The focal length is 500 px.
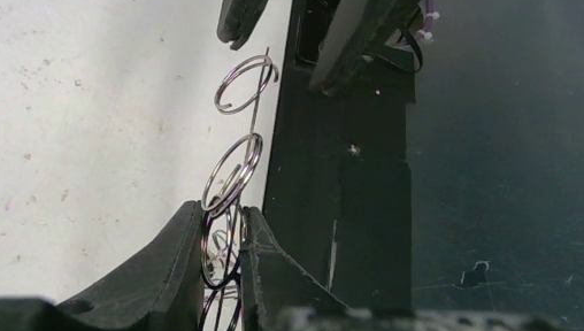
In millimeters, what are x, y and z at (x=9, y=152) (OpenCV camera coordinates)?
(-223, -10, 372)

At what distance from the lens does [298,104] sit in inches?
18.43

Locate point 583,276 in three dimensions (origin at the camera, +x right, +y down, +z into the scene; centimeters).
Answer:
(26.7, 10.2, 48.6)

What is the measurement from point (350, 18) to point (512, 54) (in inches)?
19.53

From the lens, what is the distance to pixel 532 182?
0.52 meters

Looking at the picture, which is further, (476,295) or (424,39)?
(424,39)

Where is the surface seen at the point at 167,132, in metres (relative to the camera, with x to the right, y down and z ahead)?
(-0.108, -0.028, 0.419)

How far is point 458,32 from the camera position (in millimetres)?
577

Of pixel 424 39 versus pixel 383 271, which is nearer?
pixel 383 271

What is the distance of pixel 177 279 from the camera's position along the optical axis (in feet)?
0.29

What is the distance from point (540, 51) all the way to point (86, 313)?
0.64 m

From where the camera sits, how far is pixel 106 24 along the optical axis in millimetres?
446

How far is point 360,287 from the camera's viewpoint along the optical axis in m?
0.41

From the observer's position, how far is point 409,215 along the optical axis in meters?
0.45

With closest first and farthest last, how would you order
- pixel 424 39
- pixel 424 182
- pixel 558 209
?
pixel 424 182, pixel 558 209, pixel 424 39

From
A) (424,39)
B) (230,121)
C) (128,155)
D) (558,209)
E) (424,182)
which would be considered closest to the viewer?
(128,155)

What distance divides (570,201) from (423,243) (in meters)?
0.18

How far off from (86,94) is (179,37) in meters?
0.11

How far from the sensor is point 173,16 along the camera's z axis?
0.47m

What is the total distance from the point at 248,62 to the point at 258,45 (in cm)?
3.1

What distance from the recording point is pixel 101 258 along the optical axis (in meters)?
0.36

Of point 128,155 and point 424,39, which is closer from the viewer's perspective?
point 128,155

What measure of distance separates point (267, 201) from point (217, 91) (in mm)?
111
